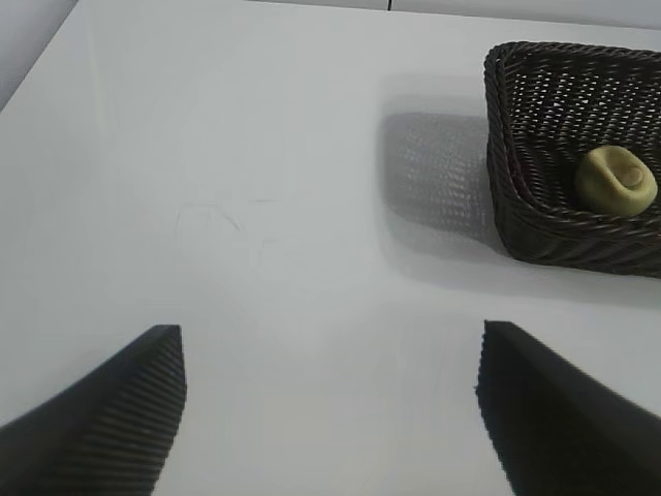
Question: I'm trying to figure out how much farther back the point at column 139, row 166 is than the point at column 447, row 327. Any idea?
Answer: Approximately 3.1in.

Question: Am I right that the point at column 579, row 312 is closer to the camera than the point at column 137, row 404, or not? (Y/N)
Answer: N

Question: Is the distance from the camera to the point at column 93, row 415 smaller than the distance from the camera to the point at column 556, row 342? (Y/N)
Answer: Y

